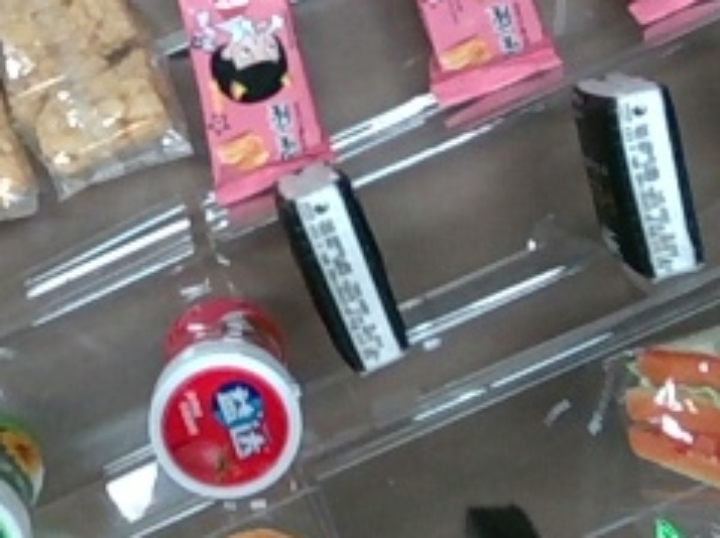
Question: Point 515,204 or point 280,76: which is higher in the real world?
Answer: Point 280,76

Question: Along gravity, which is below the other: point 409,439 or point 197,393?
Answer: Point 409,439

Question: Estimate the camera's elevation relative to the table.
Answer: 576mm

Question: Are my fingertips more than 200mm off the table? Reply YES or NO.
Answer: YES

